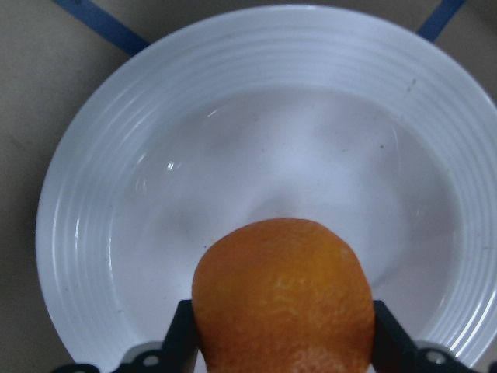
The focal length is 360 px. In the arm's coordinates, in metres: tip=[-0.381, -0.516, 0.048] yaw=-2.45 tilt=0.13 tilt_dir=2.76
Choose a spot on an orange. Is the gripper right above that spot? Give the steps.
Orange: at (282, 301)
Where the gripper would land: (274, 302)
Gap right in the image ≈ -0.003 m
Gap up in the image ≈ 0.027 m
Image right, in the arm's axes = (cos(yaw), sin(yaw)) = (cos(-2.45), sin(-2.45)) = (-0.770, -0.638)
Image up, in the arm's axes = (-sin(yaw), cos(yaw)) = (0.638, -0.770)
Move = gap right × image right + gap up × image up = -0.003 × (-0.770, -0.638) + 0.027 × (0.638, -0.770) = (0.020, -0.019) m
New position = tip + move = (-0.381, -0.516) + (0.020, -0.019) = (-0.361, -0.535) m
Distance to move = √(0.020² + (-0.019)²) = 0.028 m
Lined up (within 0.02 m)? 0.028 ≥ 0.02, so no
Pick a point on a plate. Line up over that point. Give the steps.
Plate: at (321, 114)
Where the gripper would land: (274, 302)
Gap right in the image ≈ 0.022 m
Gap up in the image ≈ 0.088 m
Image right, in the arm's axes = (cos(yaw), sin(yaw)) = (cos(-2.45), sin(-2.45)) = (-0.770, -0.638)
Image up, in the arm's axes = (-sin(yaw), cos(yaw)) = (0.638, -0.770)
Move = gap right × image right + gap up × image up = 0.022 × (-0.770, -0.638) + 0.088 × (0.638, -0.770) = (0.039, -0.082) m
New position = tip + move = (-0.381, -0.516) + (0.039, -0.082) = (-0.342, -0.598) m
Distance to move = √(0.039² + (-0.082)²) = 0.091 m
Already lined up (within 0.02 m)? 0.091 ≥ 0.02, so no
